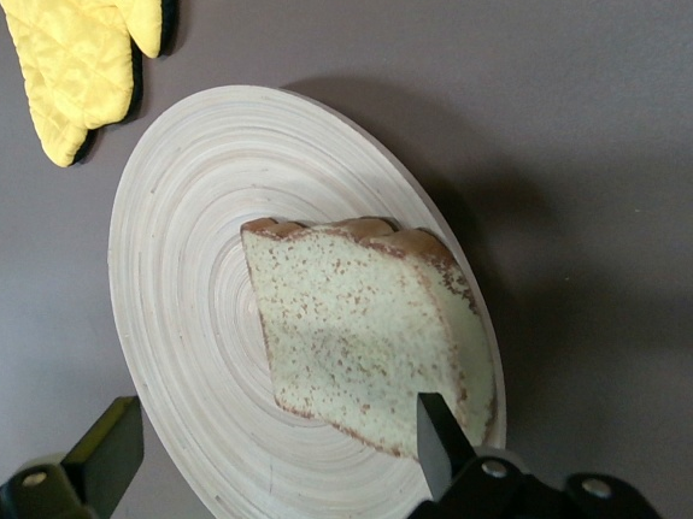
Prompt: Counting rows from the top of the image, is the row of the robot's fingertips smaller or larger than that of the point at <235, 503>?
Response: The row number is smaller for the robot's fingertips.

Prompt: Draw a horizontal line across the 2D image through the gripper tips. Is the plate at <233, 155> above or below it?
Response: In the 2D image, the plate at <233, 155> is above the gripper tips.

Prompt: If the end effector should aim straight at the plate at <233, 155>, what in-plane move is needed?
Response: The horizontal and vertical correction to target the plate at <233, 155> is 33 mm left and 92 mm up.

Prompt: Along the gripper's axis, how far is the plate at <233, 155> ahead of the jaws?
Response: Ignoring sideways offset, the plate at <233, 155> is ahead of the fingertips along the gripper's pointing direction by 121 mm.

